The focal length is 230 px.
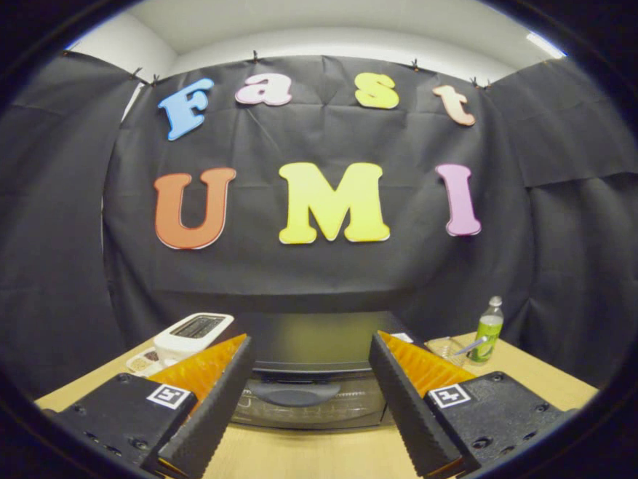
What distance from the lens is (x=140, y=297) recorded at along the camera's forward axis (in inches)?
23.42

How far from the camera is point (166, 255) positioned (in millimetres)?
628

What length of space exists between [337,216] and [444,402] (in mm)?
667

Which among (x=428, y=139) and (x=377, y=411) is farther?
(x=428, y=139)

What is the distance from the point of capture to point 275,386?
201mm

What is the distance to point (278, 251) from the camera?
0.671m

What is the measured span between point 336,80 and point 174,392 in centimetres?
111.5

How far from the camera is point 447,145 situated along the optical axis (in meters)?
0.753

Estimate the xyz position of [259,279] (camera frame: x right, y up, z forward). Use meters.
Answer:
(-0.169, -0.131, 0.643)

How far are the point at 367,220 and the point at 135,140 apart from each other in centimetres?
100.4

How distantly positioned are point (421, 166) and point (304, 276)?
1.952 feet

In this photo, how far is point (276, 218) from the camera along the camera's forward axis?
689 mm

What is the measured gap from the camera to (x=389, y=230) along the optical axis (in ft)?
2.318

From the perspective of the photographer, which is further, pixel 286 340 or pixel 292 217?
pixel 292 217

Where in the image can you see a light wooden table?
[308,461]

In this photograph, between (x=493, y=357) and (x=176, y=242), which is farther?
(x=176, y=242)

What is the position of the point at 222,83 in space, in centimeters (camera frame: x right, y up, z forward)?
(-42.1, 80.1, 73.6)

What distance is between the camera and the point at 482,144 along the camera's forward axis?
724mm
